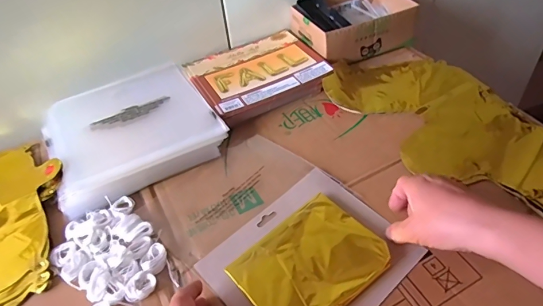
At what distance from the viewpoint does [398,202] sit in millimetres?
460

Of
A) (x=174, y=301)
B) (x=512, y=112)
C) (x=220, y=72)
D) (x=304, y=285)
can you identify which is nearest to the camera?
(x=174, y=301)

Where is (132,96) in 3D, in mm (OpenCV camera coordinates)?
(-218, -89, 637)

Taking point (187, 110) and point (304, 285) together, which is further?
point (187, 110)

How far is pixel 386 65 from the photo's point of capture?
2.228ft

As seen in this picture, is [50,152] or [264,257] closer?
[264,257]

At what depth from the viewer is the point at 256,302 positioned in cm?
40.2

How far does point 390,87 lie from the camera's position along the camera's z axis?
0.633 m

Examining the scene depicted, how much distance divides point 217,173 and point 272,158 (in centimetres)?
7.7

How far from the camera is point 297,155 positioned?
1.787 ft

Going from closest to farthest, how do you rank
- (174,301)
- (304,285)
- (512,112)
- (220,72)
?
1. (174,301)
2. (304,285)
3. (512,112)
4. (220,72)

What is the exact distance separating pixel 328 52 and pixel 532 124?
0.313 m

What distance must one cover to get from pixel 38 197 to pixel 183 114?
215 mm

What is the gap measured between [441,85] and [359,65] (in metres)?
0.138

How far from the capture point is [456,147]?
523 millimetres

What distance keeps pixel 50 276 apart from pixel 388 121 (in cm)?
47.3

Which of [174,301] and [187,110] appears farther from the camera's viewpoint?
[187,110]

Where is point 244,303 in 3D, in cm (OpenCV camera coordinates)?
(-2.7, 15.1, 40.7)

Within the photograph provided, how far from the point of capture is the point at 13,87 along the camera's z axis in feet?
2.055

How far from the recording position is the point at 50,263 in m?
0.455

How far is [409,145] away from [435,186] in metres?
0.163

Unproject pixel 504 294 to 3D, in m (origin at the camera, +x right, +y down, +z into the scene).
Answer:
(0.230, 0.140, 0.400)

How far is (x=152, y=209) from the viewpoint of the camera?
1.653 ft
